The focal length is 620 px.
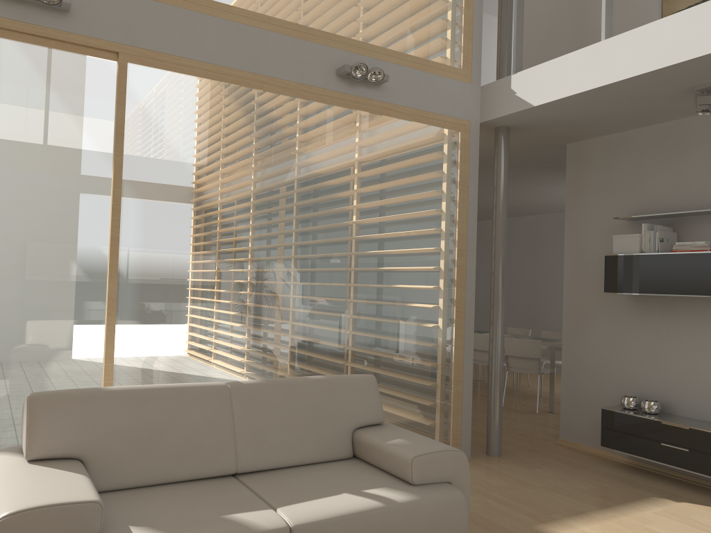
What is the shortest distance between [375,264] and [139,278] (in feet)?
5.44

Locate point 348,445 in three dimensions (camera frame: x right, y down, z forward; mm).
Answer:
(-38, 947, 3248)

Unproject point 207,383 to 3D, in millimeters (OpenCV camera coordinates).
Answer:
(-729, 575, 3029)

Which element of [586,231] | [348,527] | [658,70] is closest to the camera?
[348,527]

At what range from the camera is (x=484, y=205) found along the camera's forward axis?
9.79 m

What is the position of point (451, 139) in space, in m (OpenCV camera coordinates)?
(0.76, -1.00, 4.84)

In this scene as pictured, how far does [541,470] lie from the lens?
15.2 feet

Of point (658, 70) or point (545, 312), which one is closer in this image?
point (658, 70)

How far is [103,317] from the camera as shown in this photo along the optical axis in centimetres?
352

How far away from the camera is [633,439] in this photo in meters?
4.58

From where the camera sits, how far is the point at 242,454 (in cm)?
294

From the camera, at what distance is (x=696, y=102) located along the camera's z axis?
3964 millimetres

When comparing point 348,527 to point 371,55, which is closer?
point 348,527

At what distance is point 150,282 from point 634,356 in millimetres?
3733

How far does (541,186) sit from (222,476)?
6151 mm

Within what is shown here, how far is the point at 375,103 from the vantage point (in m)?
4.47

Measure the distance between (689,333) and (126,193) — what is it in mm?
4032

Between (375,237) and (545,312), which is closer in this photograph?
(375,237)

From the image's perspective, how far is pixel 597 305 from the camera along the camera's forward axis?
5.25 metres

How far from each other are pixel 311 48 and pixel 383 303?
185 cm

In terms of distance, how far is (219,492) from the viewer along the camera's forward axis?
2.69 meters

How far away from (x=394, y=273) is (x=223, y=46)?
1.94 metres

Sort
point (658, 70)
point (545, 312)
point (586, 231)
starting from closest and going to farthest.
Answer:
1. point (658, 70)
2. point (586, 231)
3. point (545, 312)
